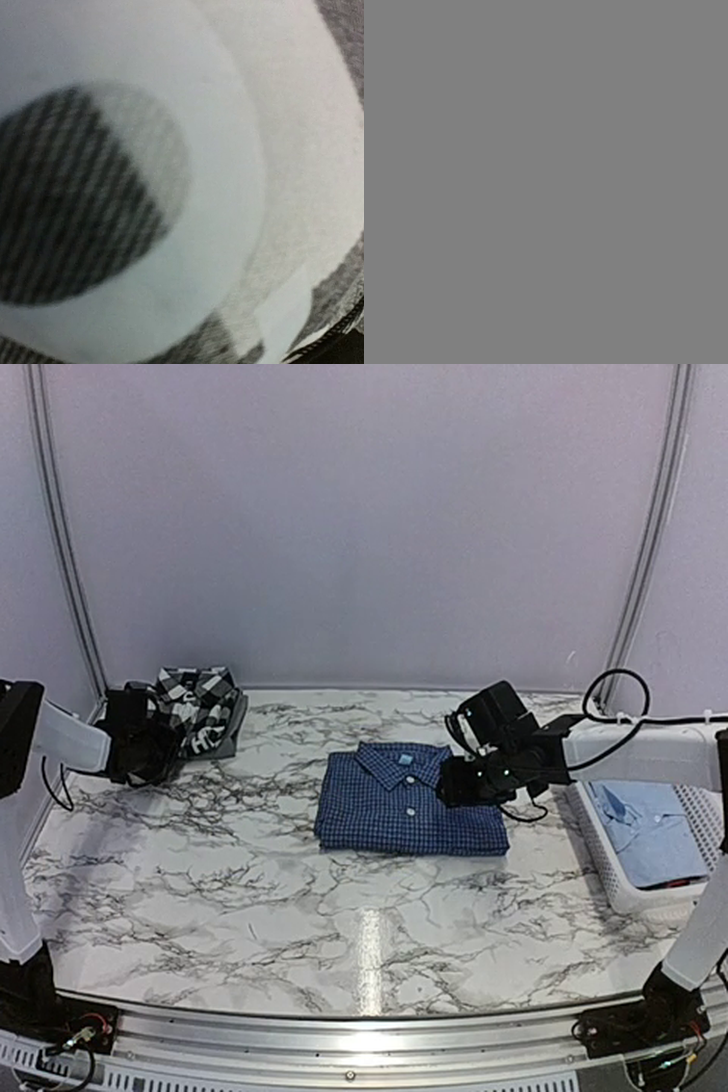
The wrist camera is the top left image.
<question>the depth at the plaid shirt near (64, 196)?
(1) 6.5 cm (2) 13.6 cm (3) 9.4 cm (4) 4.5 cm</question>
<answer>4</answer>
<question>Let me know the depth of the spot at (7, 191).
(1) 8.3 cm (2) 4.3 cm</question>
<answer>2</answer>
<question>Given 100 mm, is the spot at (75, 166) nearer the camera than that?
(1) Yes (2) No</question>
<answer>1</answer>
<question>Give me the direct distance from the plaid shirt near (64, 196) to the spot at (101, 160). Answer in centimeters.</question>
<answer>0.7 cm</answer>
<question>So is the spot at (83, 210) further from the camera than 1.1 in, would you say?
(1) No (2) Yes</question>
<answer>2</answer>
